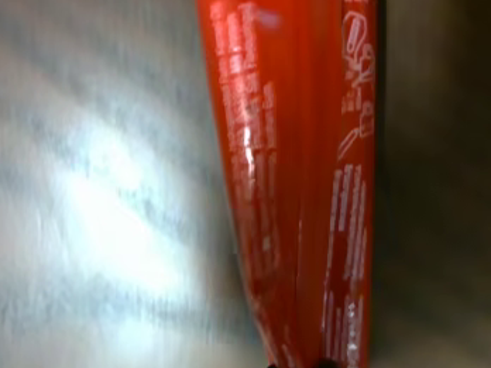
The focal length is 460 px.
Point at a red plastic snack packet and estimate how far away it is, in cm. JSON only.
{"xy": [288, 31], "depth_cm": 6.7}
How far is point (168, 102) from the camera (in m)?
0.080
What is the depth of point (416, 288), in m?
0.095
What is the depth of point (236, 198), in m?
0.076
